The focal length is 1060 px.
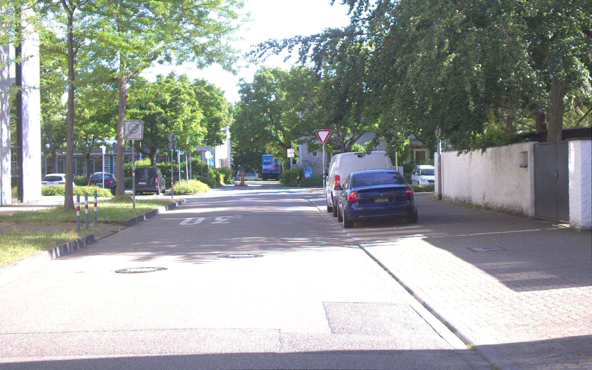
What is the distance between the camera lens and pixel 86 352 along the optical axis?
892cm

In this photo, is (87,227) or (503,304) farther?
(87,227)

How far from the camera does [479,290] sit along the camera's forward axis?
42.5 feet

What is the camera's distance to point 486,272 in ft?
48.7

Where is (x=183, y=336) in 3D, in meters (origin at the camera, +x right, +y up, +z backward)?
(-1.00, -1.40, -9.58)

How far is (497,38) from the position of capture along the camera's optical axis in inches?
881

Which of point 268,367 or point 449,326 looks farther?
point 449,326

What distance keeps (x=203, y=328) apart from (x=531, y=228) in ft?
45.6

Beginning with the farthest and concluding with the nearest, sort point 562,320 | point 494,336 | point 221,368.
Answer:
point 562,320 > point 494,336 > point 221,368

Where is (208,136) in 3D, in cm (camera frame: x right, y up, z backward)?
(-556, 291, -6872)

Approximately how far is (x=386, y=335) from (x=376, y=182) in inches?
643

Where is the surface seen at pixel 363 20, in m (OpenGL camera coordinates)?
(1.63, 3.73, -24.69)

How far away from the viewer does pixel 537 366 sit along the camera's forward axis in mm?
8105

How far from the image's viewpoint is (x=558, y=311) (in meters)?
10.9

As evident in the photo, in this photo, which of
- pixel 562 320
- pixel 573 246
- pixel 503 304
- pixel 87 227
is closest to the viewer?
pixel 562 320

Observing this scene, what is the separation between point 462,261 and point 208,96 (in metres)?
62.8

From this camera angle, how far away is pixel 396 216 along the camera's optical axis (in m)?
25.4

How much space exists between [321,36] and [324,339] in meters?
14.7

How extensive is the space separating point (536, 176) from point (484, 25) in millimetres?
4256

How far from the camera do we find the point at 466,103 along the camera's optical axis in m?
26.6

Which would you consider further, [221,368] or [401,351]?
[401,351]

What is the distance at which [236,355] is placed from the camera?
869 cm

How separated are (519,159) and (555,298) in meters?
15.8
